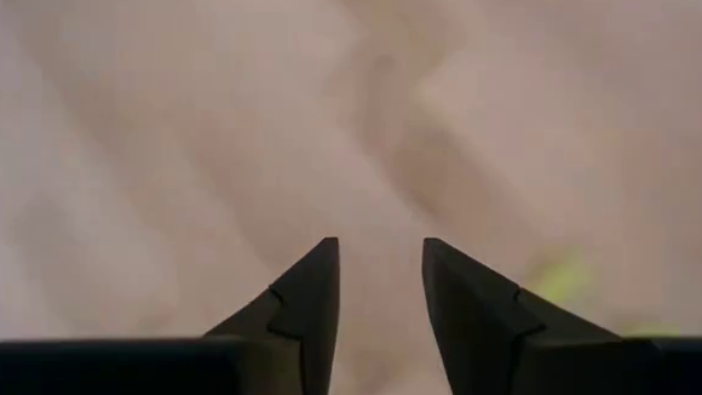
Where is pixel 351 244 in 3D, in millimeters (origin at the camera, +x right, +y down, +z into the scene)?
(0, 27, 230)

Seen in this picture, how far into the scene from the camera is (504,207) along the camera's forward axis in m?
0.213

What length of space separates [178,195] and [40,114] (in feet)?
0.456

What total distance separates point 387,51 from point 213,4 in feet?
0.421

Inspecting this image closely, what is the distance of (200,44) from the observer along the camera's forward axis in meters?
0.264

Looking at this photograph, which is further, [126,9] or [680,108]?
[126,9]

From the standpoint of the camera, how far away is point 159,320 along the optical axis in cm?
25.4

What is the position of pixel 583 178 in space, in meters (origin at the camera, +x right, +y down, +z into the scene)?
(0.122, -0.010, 0.205)

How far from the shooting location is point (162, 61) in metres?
0.270

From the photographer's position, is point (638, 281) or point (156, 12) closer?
point (638, 281)

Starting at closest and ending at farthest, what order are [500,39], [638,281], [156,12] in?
[638,281], [500,39], [156,12]

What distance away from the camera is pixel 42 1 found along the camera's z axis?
30.0cm

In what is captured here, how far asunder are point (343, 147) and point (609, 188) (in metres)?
0.145

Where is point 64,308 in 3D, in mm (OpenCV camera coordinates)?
(-199, 77, 272)

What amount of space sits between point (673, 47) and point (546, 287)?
14.0cm

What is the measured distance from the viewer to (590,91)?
207 mm

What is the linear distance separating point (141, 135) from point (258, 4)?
4.73 inches

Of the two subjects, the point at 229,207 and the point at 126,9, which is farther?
the point at 126,9

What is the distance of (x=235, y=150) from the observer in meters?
0.252

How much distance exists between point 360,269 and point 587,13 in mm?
189

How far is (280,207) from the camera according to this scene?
0.242 metres

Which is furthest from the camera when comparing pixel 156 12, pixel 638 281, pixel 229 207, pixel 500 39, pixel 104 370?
pixel 156 12

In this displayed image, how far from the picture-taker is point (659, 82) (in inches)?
7.89
